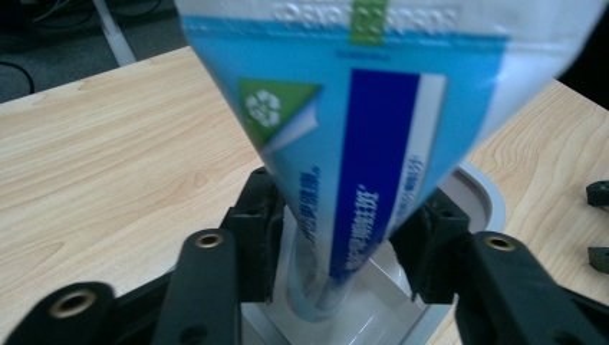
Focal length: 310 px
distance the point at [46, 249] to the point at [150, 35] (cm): 146.5
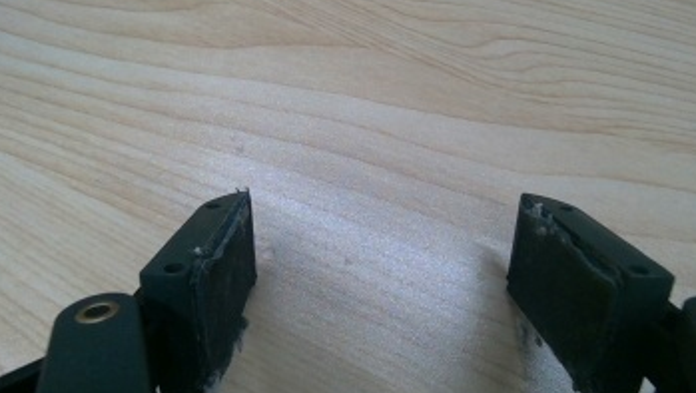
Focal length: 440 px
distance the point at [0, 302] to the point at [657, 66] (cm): 19.8
